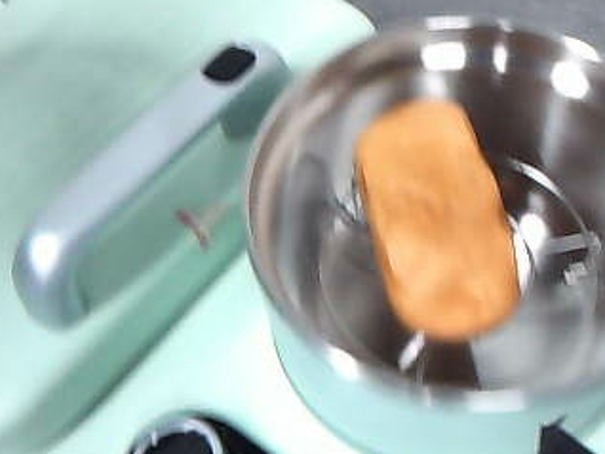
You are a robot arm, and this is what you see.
How long do you think the orange-brown potato is?
Answer: Around 89 mm.
Any idea how wide the orange-brown potato is?
Answer: Around 46 mm.
What's the straight distance from the silver handle at (134, 187) over to the small mint-green steamer at (390, 418)?
Answer: Around 125 mm.
